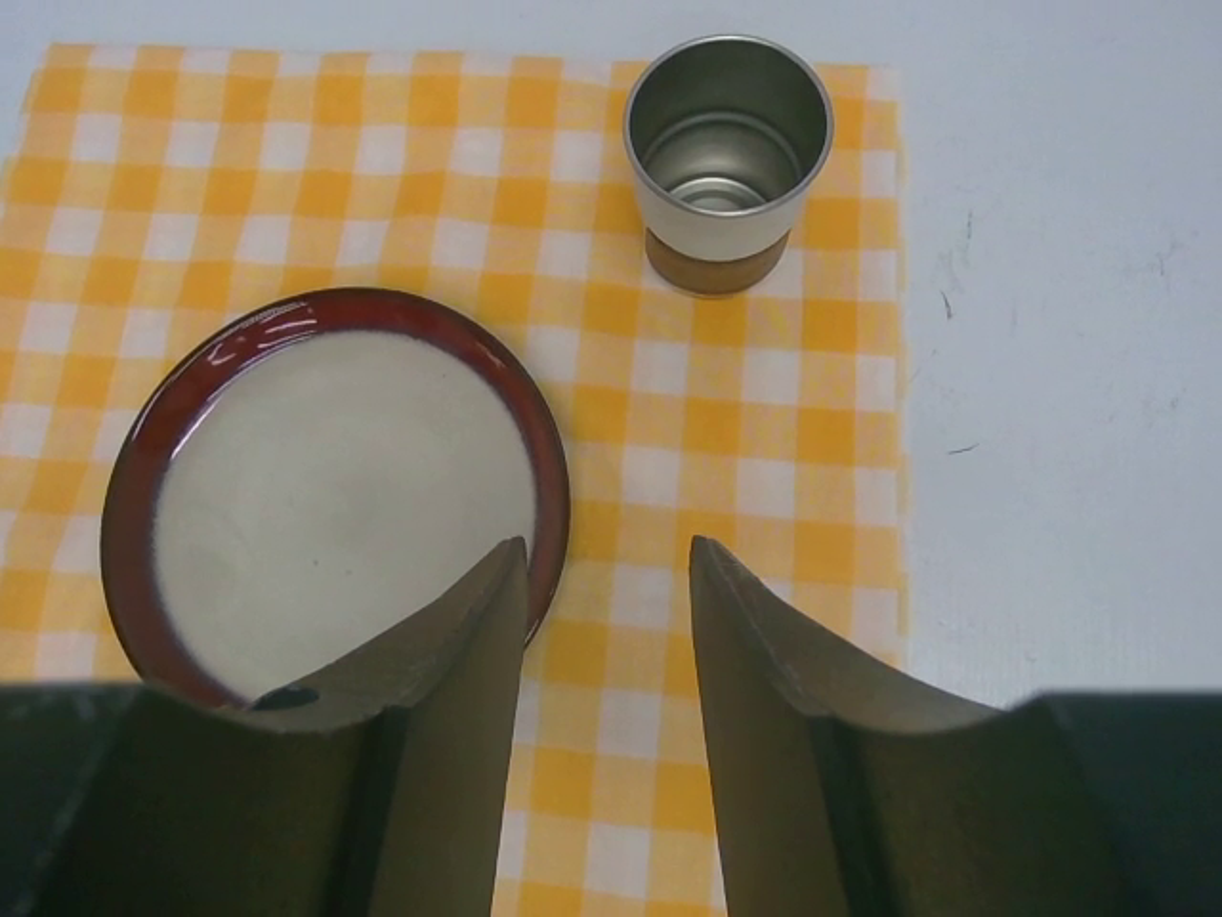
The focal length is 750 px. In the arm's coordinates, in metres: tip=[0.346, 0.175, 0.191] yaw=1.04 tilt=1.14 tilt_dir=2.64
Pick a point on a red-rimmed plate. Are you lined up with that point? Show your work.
Red-rimmed plate: at (346, 447)
Where the gripper would land if lowered straight down: (638, 611)
Error right in the image ~ -0.129 m
Error up in the image ~ 0.072 m
Image right, in the arm's axes = (cos(yaw), sin(yaw)) = (cos(1.04), sin(1.04)) = (0.506, 0.862)
Image up, in the arm's axes = (-sin(yaw), cos(yaw)) = (-0.862, 0.506)
Move = error right * image right + error up * image up = -0.129 * (0.506, 0.862) + 0.072 * (-0.862, 0.506) = (-0.127, -0.075) m
Goal = tip + move = (0.346, 0.175) + (-0.127, -0.075) = (0.219, 0.100) m
Distance to move = sqrt((-0.127)**2 + (-0.075)**2) = 0.147 m
Lined up (within 0.02 m)? 0.147 >= 0.02, so no
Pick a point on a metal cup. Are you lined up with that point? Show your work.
Metal cup: at (728, 119)
Where the gripper would land if lowered straight down: (638, 611)
Error right in the image ~ 0.044 m
Error up in the image ~ 0.204 m
Image right, in the arm's axes = (cos(yaw), sin(yaw)) = (cos(1.04), sin(1.04)) = (0.506, 0.862)
Image up, in the arm's axes = (-sin(yaw), cos(yaw)) = (-0.862, 0.506)
Move = error right * image right + error up * image up = 0.044 * (0.506, 0.862) + 0.204 * (-0.862, 0.506) = (-0.154, 0.141) m
Goal = tip + move = (0.346, 0.175) + (-0.154, 0.141) = (0.192, 0.316) m
Distance to move = sqrt((-0.154)**2 + 0.141**2) = 0.209 m
Lined up (within 0.02 m)? 0.209 >= 0.02, so no
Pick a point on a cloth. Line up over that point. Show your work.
Cloth: at (188, 190)
Where the gripper would land if lowered straight down: (638, 611)
Error right in the image ~ -0.225 m
Error up in the image ~ 0.212 m
Image right, in the arm's axes = (cos(yaw), sin(yaw)) = (cos(1.04), sin(1.04)) = (0.506, 0.862)
Image up, in the arm's axes = (-sin(yaw), cos(yaw)) = (-0.862, 0.506)
Move = error right * image right + error up * image up = -0.225 * (0.506, 0.862) + 0.212 * (-0.862, 0.506) = (-0.297, -0.087) m
Goal = tip + move = (0.346, 0.175) + (-0.297, -0.087) = (0.049, 0.088) m
Distance to move = sqrt((-0.297)**2 + (-0.087)**2) = 0.309 m
Already lined up (within 0.02 m)? 0.309 >= 0.02, so no
